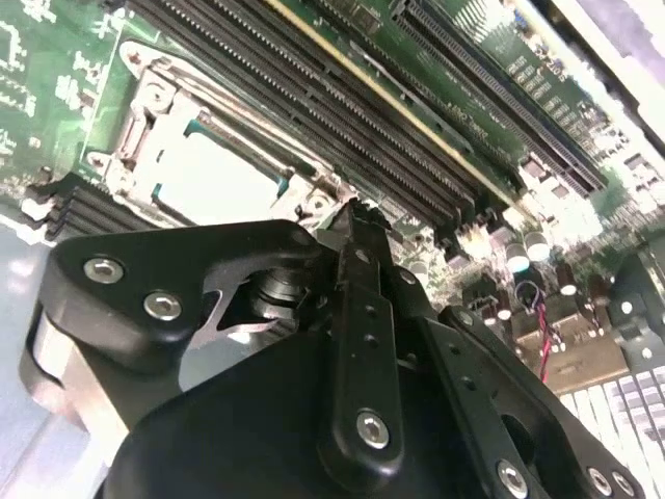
What depth does the camera see point [210, 186] at in mm?
163mm.
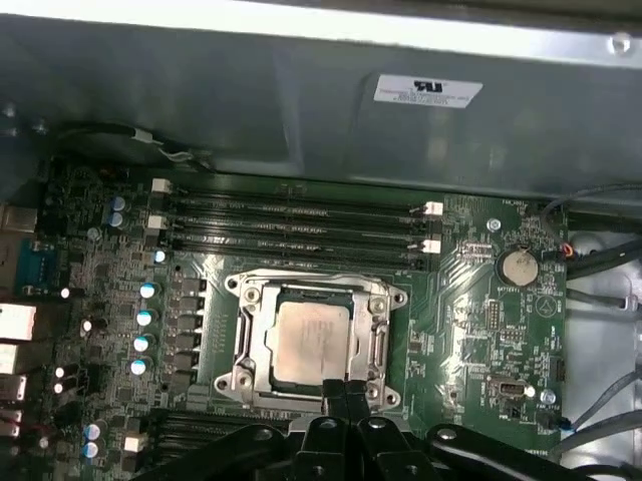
What depth does the camera see the case wall seen at [300, 111] at in mm?
144mm.
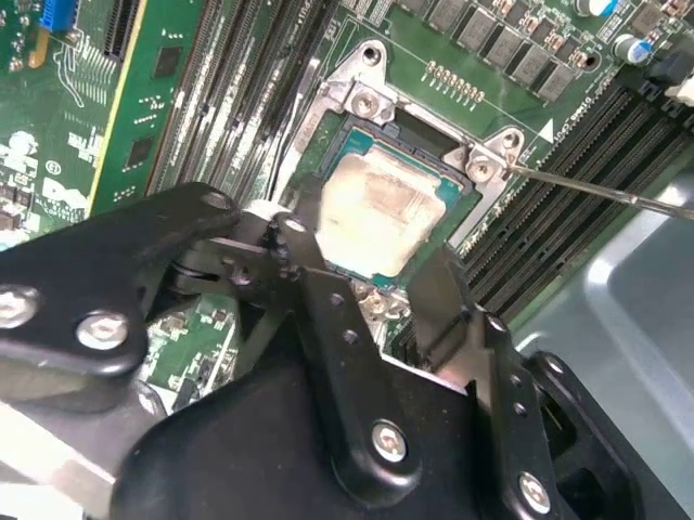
What depth does the camera see point [29, 469] at in mm?
56mm.
